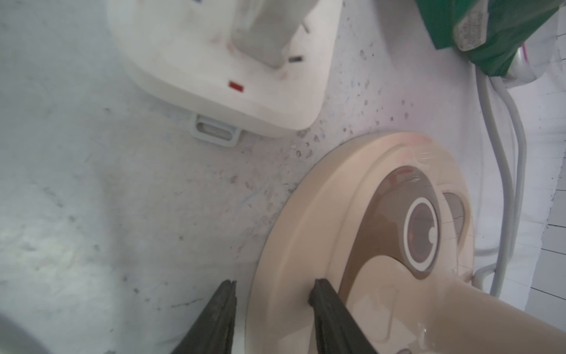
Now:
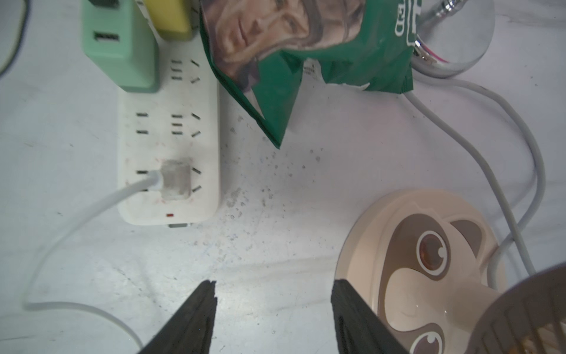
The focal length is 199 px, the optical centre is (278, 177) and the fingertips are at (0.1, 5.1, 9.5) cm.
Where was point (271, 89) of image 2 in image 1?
out of view
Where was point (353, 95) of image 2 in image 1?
[449, 54]
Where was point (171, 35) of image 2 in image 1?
out of view
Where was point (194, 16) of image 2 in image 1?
out of view
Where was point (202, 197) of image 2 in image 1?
[302, 79]
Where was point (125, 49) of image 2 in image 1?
out of view
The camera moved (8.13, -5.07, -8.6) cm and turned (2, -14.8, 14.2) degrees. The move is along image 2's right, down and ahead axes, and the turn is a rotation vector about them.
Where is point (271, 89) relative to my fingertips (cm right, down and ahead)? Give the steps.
In image 1: out of view, so can't triangulate
Depth by eye ≈ 13.3 cm
Right of the camera ≈ -0.4 cm
Down from the camera ≈ -5.5 cm
Offset = (right, down, depth) - fingertips = (-0.4, -5.5, 13.3) - (0.1, 5.1, 9.5) = (-0.5, -10.6, 3.8) cm
Between the fingers? no
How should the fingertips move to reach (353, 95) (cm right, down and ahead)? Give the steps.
In image 1: (449, 54)
Lens distortion: small
With the camera's turn undone = (449, 54) rotated by (-2, 14.8, -14.2) degrees = (507, -26)
Shift in x = 507 - 353 = 154 px
Pixels from centre = 507 - 278 = 229 px
Depth = (focal length × move right - pixels from centre × move ahead) / shift = (199 × 8.13 - 229 × (-8.6)) / 154 = (1617.87 - (-1969.4)) / 154 = 3587.27 / 154 = 23.3 cm
Right of the camera ≈ 8.9 cm
Down from the camera ≈ -8.9 cm
Offset = (right, down, depth) - fingertips = (8.9, -8.9, 23.3) - (0.1, 5.1, 9.5) = (8.8, -14.0, 13.8) cm
Between the fingers? no
